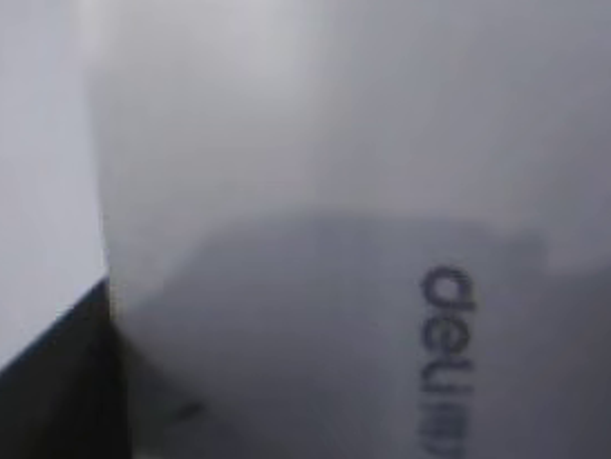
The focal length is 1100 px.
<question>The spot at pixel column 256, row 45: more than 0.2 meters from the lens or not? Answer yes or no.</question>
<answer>No.</answer>
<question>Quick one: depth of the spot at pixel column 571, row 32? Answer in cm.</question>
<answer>The camera is 8.4 centimeters from the spot at pixel column 571, row 32.</answer>
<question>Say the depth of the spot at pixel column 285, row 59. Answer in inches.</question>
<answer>I'd say 3.5 inches.</answer>
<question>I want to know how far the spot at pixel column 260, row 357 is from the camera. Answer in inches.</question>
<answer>Its depth is about 4.0 inches.</answer>
